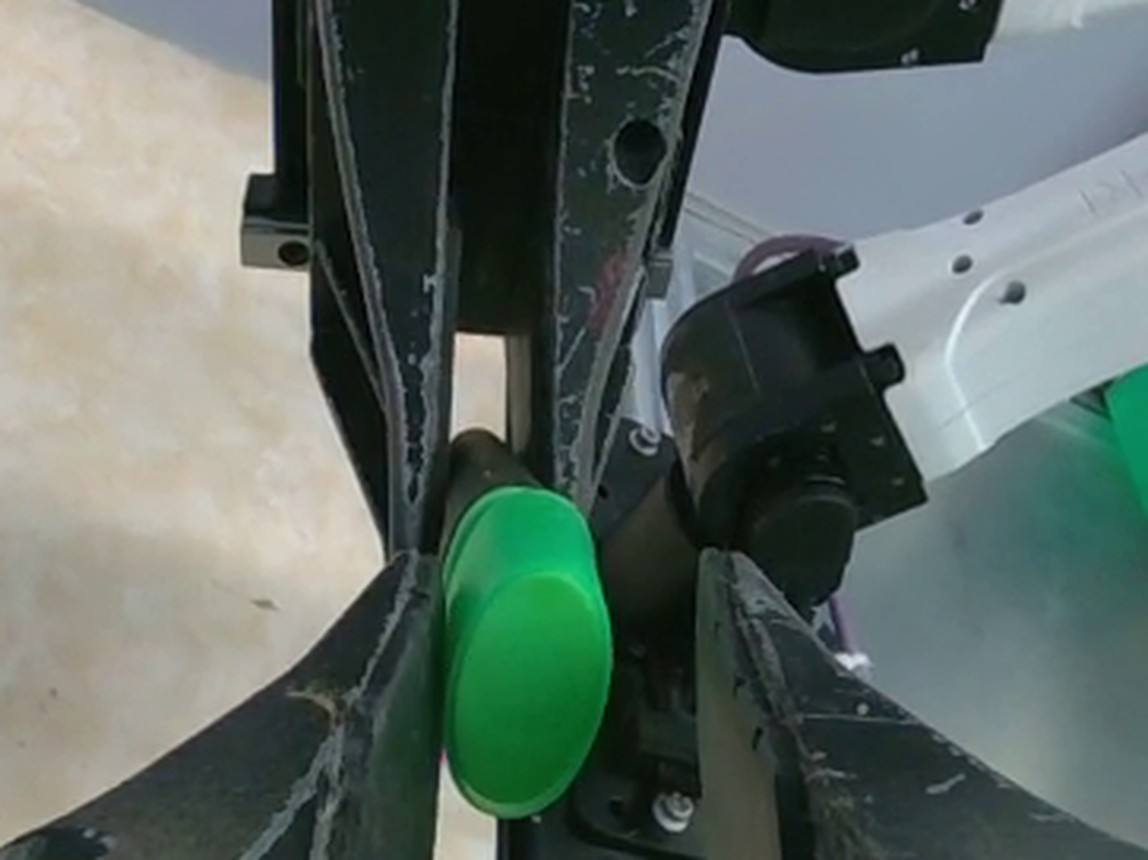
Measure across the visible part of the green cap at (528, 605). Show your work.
True size ≈ 3.3 cm
Edges: (528, 488), (528, 814)
Size in the image = 814 - 488 = 326 px
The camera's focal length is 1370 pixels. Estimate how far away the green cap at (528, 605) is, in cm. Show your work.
Distance = focal length × true size / size in the image = 1370 × 3.3 / 326 = 13.9 cm
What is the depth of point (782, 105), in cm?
72.4
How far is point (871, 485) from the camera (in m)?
0.42
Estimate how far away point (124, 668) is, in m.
0.39
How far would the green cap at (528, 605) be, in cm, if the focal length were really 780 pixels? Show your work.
Distance = focal length × true size / size in the image = 780 × 3.3 / 326 = 7.9 cm
